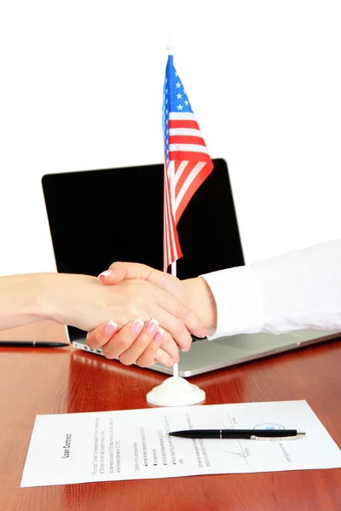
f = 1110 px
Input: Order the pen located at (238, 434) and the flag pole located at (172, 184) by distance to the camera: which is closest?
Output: the pen
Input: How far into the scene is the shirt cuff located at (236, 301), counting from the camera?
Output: 126.8 cm
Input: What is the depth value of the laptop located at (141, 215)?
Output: 148.4 cm
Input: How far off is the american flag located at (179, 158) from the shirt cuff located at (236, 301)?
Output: 19.1 cm
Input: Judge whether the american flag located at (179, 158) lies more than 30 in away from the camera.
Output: yes
